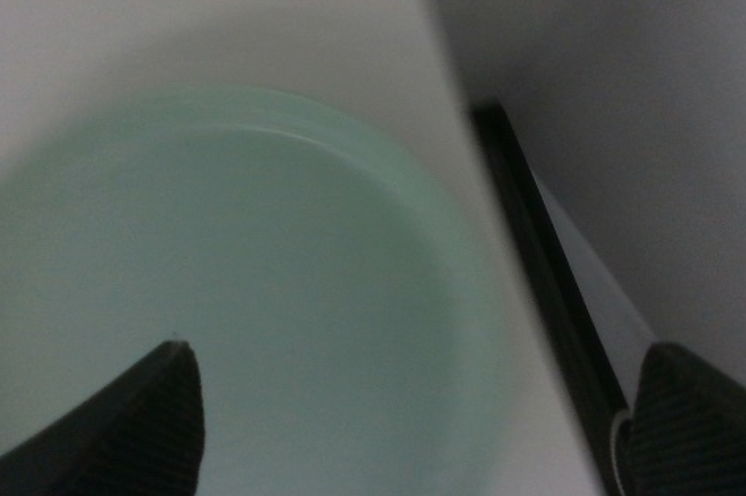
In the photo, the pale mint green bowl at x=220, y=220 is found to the left of the gripper.
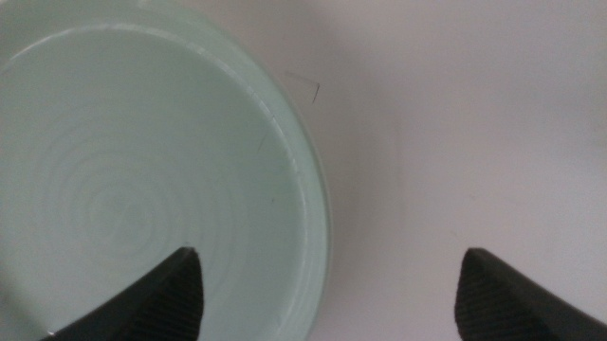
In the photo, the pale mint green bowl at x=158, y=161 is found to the left of the gripper.
